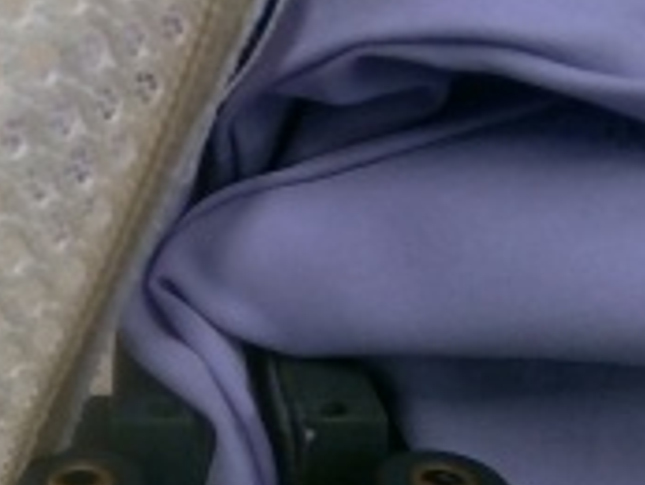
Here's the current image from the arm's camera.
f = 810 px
**Question:** How far apart, point to point, are point (203, 423) and the lavender garment @ (617, 229)?
**Answer:** 43 mm

**Question:** How much distance lies between point (441, 330) and point (367, 221), point to point?
**Answer:** 13 mm

**Question:** Find the depth of the lavender garment @ (617, 229).
**Answer:** 84 mm

**Question:** So how far is point (42, 72) from point (497, 412)?
**Answer:** 59 mm

